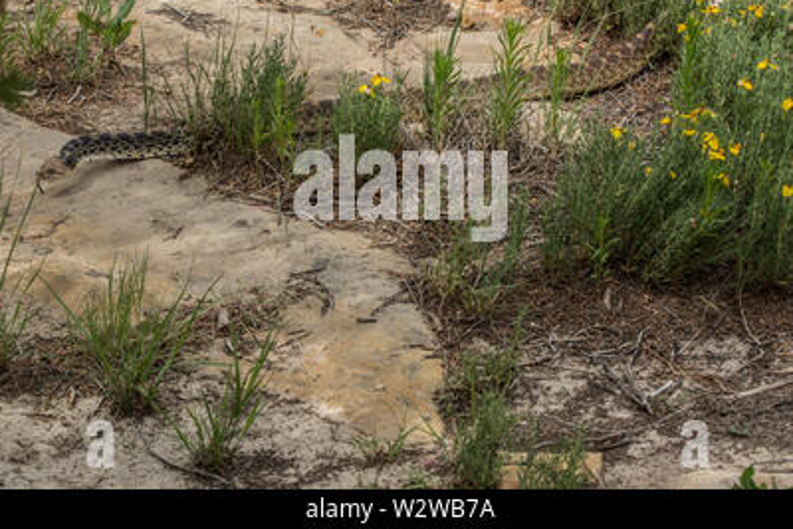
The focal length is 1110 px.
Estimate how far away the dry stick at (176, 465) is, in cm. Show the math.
Edges: (135, 426), (234, 486)
Actual size: about 40.1 cm
Size in the image = sqrt((234 - 135)^2 + (486 - 426)^2) = 116 px
Distance from the camera = focal length * actual size / size in the image = 1110 * 40.1 / 116 = 383.7 cm
